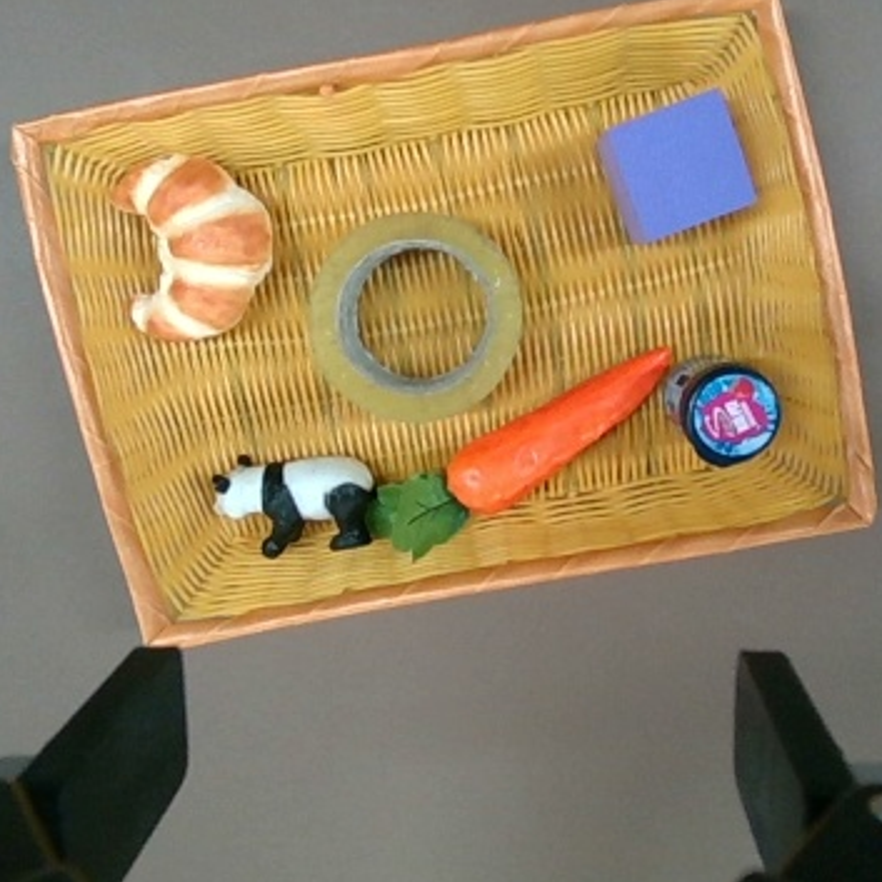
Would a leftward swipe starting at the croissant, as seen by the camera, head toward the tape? no
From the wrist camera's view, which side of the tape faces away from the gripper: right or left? left
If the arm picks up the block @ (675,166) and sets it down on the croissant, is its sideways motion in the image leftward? yes
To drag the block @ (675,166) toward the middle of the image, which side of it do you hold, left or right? left
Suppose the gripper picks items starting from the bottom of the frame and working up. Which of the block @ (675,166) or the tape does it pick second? the block
